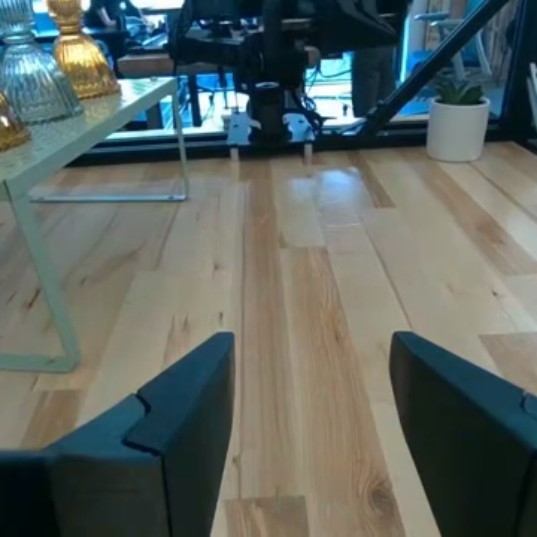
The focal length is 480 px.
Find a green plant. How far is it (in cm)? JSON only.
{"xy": [463, 94], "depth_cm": 65.1}
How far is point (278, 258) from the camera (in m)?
0.461
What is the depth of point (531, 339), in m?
0.341
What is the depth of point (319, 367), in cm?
32.8
